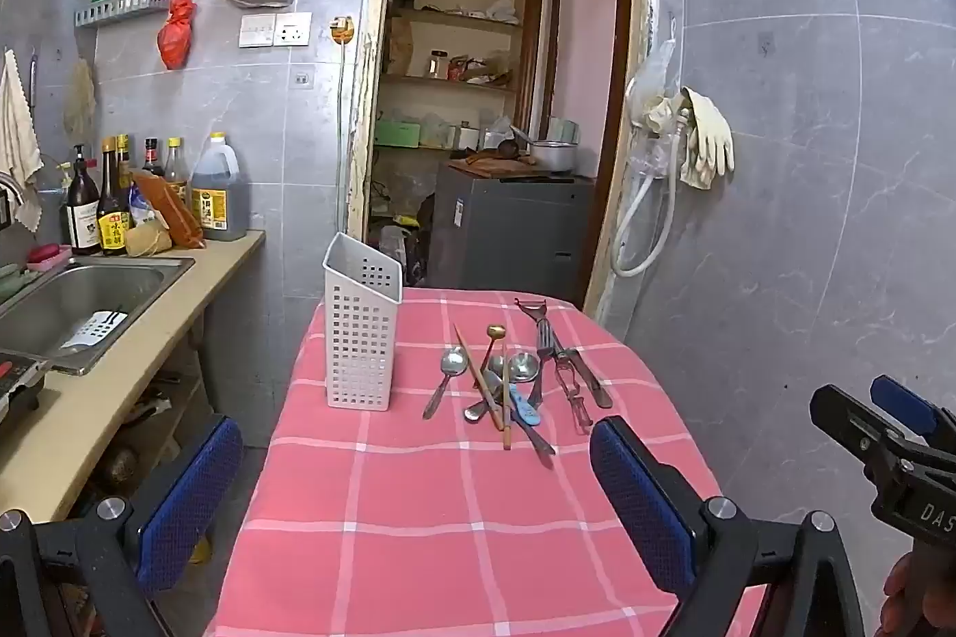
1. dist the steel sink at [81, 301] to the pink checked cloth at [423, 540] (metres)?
0.877
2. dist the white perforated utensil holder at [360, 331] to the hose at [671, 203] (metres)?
0.888
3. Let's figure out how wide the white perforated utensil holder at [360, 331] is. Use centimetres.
7.1
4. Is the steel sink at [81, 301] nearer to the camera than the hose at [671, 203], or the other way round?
steel sink
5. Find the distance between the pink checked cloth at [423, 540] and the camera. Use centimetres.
29.2
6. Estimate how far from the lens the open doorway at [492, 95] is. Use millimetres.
2150
